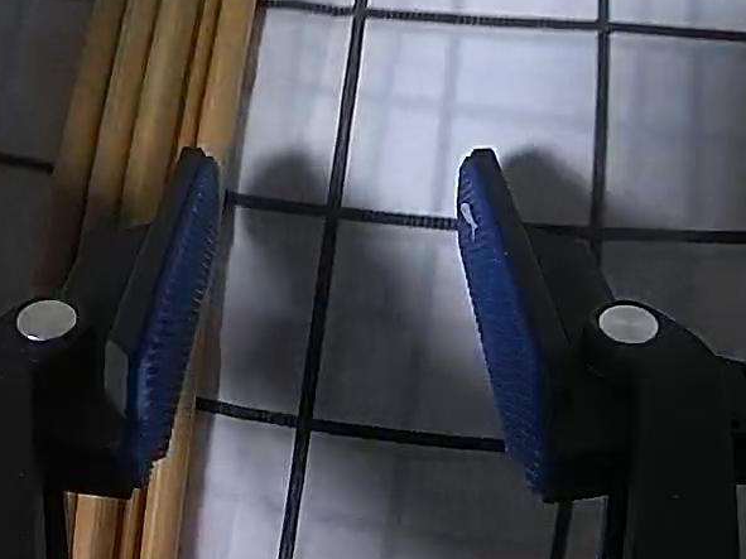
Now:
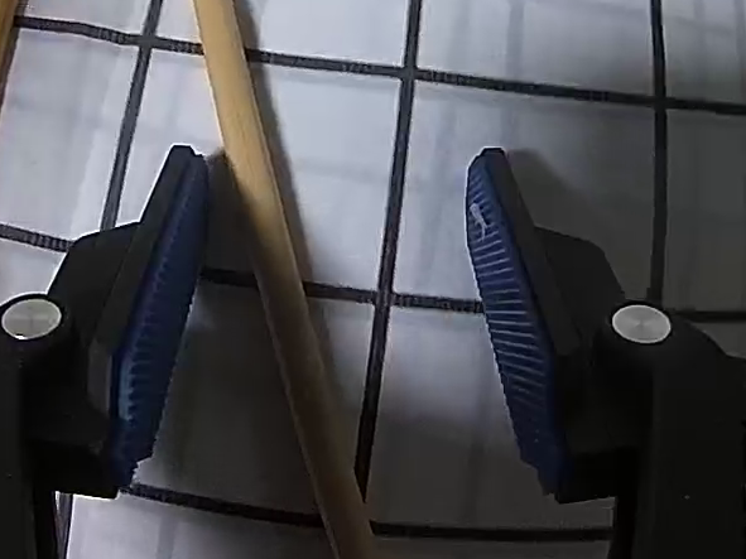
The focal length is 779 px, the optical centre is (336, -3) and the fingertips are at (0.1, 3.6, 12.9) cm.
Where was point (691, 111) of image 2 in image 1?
out of view
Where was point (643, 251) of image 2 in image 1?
out of view
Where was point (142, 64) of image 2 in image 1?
[356, 34]
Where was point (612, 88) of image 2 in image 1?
out of view
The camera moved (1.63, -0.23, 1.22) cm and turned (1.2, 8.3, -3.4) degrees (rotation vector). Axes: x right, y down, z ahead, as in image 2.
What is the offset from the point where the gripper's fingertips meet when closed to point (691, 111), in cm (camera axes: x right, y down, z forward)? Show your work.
Same point in image 1: out of view, so can't triangulate
Depth by eye ≈ 13.1 cm
Right of the camera ≈ 6.5 cm
Down from the camera ≈ 2.1 cm
Offset = (right, down, depth) - fingertips = (6.5, 2.1, 13.1) - (0.1, 3.6, 12.9) = (6.4, -1.5, 0.2) cm
Is that point where the fingertips would close? no
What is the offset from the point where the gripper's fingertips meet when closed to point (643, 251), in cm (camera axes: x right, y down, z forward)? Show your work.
Same point in image 1: out of view, so can't triangulate
Depth by eye ≈ 12.0 cm
Right of the camera ≈ 5.2 cm
Down from the camera ≈ 4.3 cm
Offset = (right, down, depth) - fingertips = (5.2, 4.3, 12.0) - (0.1, 3.6, 12.9) = (5.1, 0.7, -0.9) cm
Is that point where the fingertips would close? no
